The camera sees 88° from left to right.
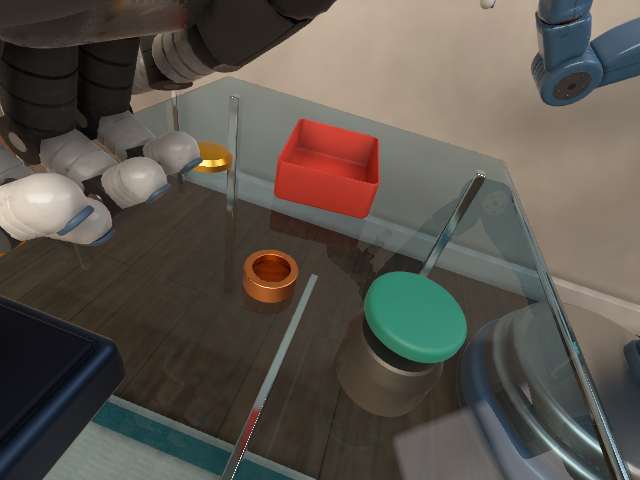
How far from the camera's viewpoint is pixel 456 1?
1.029 meters

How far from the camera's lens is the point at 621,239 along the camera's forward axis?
130.8 centimetres

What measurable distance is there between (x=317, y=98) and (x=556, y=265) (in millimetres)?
1250

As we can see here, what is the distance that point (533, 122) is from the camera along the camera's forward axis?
3.805 ft

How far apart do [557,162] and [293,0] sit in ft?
4.685

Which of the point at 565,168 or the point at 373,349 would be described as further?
the point at 565,168

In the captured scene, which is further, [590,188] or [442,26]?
[590,188]

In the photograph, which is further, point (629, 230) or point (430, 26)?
point (629, 230)

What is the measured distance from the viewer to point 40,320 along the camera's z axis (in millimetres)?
199

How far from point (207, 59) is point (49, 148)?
3.22 inches

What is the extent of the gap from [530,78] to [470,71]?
0.190 meters

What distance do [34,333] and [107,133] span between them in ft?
0.408

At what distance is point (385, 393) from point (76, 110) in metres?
0.241

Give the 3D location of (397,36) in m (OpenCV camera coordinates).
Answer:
(0.263, -0.691, 1.123)

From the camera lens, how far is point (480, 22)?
1.042 m

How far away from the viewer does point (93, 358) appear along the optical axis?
0.638ft

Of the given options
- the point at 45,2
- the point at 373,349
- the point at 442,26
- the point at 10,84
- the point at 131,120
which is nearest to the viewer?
the point at 45,2

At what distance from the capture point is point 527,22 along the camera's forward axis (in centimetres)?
101.2

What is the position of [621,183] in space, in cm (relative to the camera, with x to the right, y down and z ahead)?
(108.8, -20.4, 119.4)

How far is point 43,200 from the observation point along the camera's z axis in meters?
0.092

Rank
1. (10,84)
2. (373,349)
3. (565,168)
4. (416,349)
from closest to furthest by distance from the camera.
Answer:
1. (10,84)
2. (416,349)
3. (373,349)
4. (565,168)

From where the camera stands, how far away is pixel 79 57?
145mm

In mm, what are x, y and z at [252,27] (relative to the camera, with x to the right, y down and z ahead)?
(-24, -77, 119)
